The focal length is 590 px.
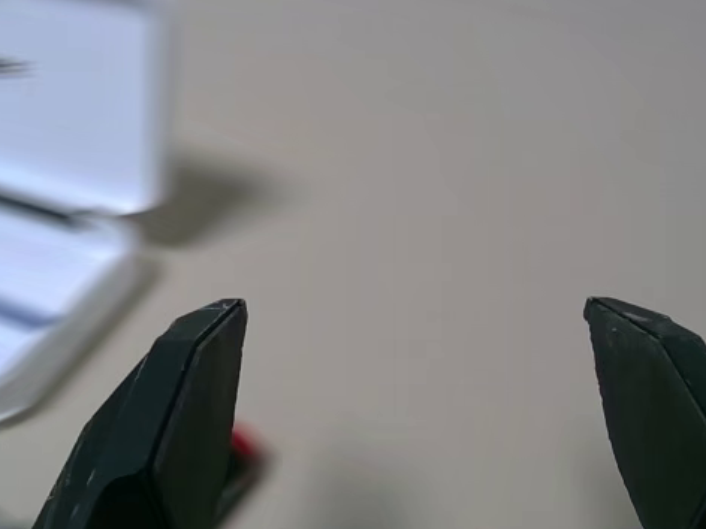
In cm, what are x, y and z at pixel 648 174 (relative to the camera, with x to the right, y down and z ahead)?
(14.8, -4.5, 29.3)

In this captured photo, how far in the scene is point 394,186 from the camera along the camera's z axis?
280 mm

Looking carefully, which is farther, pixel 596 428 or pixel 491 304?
pixel 491 304

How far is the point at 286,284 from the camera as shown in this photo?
0.230 m

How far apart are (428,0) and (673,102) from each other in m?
0.207

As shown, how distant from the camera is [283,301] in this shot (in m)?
0.223

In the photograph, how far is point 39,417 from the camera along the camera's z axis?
185 mm

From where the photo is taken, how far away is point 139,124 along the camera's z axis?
227 millimetres

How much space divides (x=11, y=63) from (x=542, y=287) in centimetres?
22.7

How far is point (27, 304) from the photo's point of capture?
0.209m

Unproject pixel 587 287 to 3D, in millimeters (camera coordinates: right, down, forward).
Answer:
(93, 9, 232)

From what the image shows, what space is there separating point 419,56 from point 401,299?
22.3 cm

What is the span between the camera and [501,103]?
13.47 inches

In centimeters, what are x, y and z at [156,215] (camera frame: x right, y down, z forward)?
(-8.5, -2.1, 25.9)

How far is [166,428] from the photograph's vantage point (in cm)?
8.0

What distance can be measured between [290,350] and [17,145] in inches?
5.70

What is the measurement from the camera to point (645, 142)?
12.39 inches

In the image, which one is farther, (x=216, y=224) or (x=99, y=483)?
(x=216, y=224)

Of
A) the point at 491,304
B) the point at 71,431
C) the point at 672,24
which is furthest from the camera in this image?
the point at 672,24

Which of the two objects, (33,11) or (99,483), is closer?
(99,483)

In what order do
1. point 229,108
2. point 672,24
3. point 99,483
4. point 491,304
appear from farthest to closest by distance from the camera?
point 672,24
point 229,108
point 491,304
point 99,483

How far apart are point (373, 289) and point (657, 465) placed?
14.7 centimetres

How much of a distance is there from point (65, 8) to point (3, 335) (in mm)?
122
